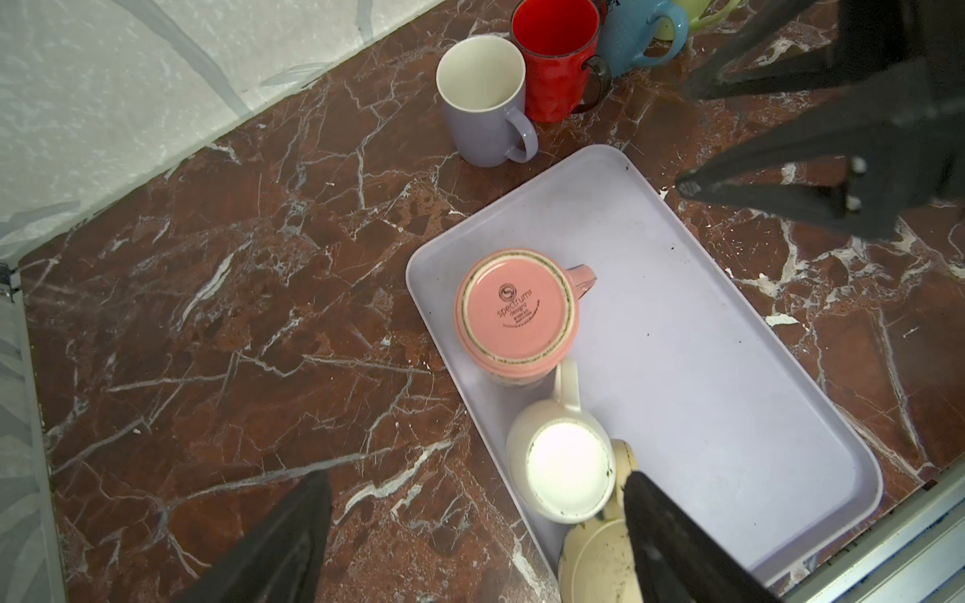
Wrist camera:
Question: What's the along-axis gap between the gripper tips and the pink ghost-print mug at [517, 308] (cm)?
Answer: 14

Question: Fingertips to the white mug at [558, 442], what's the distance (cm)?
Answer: 13

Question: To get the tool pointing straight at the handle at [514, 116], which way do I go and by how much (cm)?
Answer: 4 to the right, then 9 up

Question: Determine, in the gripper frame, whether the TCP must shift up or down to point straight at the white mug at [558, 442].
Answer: down

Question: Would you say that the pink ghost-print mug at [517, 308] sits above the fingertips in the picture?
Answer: yes

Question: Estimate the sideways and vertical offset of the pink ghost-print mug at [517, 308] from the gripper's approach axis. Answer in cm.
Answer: 3 to the right, then 2 down

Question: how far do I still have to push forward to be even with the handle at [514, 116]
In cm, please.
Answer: 30

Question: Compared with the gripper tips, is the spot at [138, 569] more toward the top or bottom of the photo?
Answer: bottom

